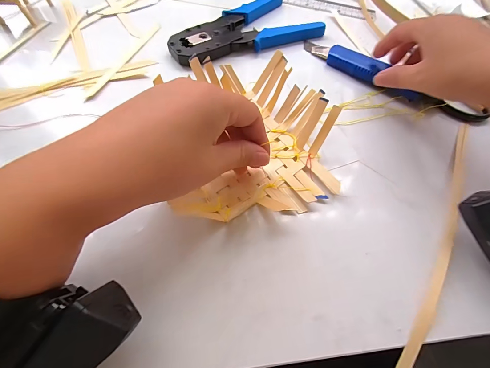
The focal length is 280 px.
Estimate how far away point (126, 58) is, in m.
0.32
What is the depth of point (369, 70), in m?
0.32
